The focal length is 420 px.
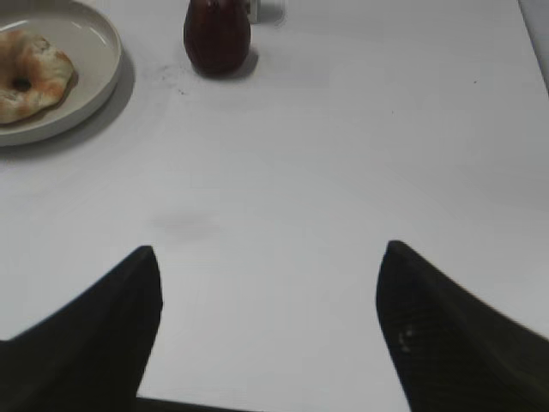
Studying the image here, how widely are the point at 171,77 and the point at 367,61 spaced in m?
0.24

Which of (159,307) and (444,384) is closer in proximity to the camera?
(444,384)

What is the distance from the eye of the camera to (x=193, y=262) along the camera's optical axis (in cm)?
37.5

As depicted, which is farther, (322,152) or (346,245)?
(322,152)

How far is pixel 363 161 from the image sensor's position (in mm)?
440

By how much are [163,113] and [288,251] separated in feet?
0.73

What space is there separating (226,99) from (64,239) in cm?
22.8

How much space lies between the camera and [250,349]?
0.33 metres

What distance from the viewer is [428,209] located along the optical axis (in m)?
0.41

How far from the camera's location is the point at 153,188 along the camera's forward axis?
421 millimetres

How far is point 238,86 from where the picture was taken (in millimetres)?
506

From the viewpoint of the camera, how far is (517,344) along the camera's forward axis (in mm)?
71

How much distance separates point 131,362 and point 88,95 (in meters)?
0.43

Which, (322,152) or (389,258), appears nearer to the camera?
(389,258)

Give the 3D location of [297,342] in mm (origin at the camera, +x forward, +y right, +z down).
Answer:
(334, 16, 120)

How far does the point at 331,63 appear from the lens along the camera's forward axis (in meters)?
0.53

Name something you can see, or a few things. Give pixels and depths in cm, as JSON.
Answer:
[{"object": "red fruit", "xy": [217, 35], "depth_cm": 44.6}]

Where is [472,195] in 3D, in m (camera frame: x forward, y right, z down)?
(0.416, 0.192, 0.005)
